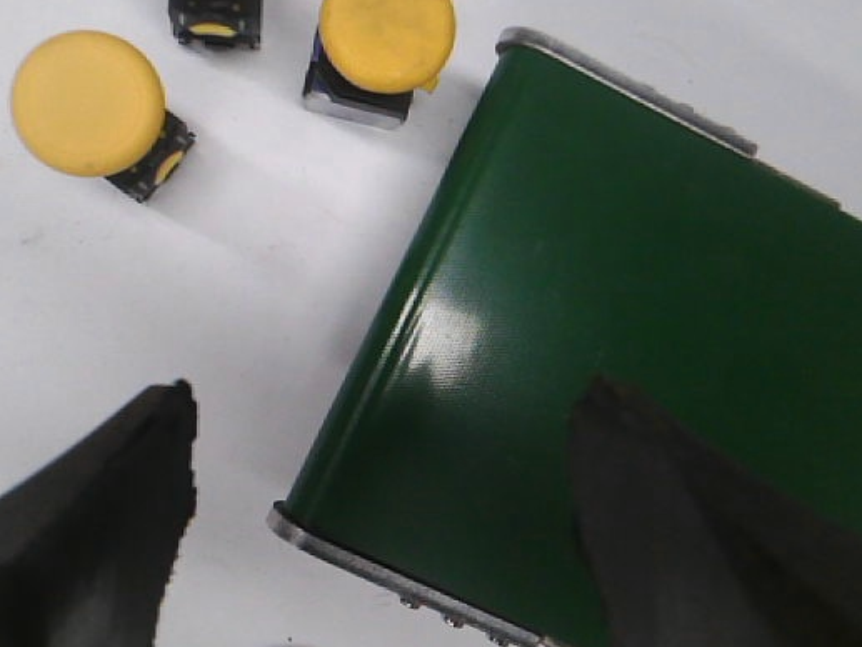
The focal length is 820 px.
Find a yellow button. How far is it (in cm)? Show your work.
Pixel: (89, 94)
Endpoints: (12, 103), (164, 103)
Size in the image = 164 - 12 = 152 px
Physical size ≈ 3.8 cm
Distance from the camera = focal length × physical size / size in the image = 820 × 3.8 / 152 = 20.5 cm
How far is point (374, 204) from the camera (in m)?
0.30
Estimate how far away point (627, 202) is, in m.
0.24
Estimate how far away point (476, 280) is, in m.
0.23
